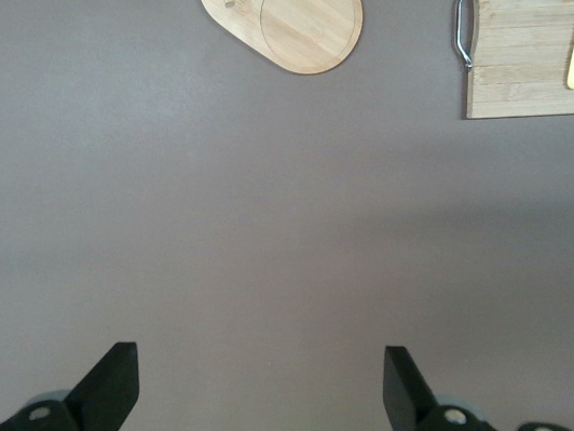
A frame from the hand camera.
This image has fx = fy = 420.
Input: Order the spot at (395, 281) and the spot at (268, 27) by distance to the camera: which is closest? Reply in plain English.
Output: Of the spot at (395, 281) and the spot at (268, 27), the one in front from the camera's view is the spot at (268, 27).
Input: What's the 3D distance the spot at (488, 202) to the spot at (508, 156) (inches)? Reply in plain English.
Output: The spot at (488, 202) and the spot at (508, 156) are 2.7 inches apart.
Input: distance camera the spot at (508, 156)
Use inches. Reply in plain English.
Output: Measured from the camera, the spot at (508, 156) is 22.4 inches away.
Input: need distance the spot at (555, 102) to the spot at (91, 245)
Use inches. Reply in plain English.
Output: Measured in 3D, the distance from the spot at (555, 102) to the spot at (91, 245) is 26.0 inches.
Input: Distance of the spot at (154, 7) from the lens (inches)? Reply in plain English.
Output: The spot at (154, 7) is at a depth of 20.8 inches.
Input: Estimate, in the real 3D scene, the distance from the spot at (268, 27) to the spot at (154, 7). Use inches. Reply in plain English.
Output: The segment joining the spot at (268, 27) and the spot at (154, 7) has a length of 5.8 inches.
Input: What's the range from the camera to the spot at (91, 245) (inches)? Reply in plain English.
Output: The spot at (91, 245) sits 23.6 inches from the camera.
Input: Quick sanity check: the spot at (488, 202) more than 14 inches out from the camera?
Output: yes
